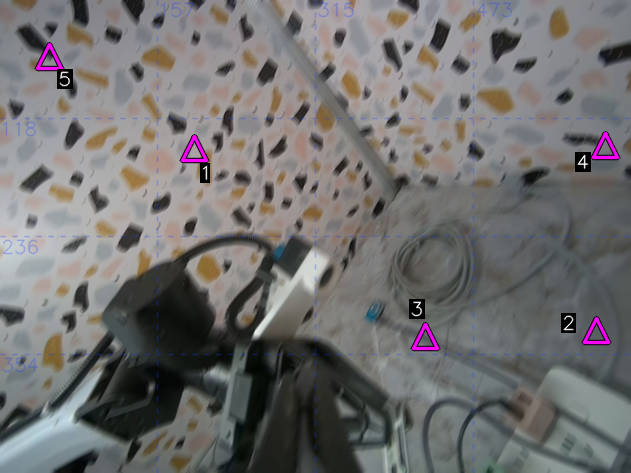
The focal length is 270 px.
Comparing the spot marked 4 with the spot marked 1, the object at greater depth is the spot marked 1.
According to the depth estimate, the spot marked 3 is 507 mm from the camera.
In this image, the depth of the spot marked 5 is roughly 488 mm.
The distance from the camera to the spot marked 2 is 364 mm.
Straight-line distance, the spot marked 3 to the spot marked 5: 876 mm.
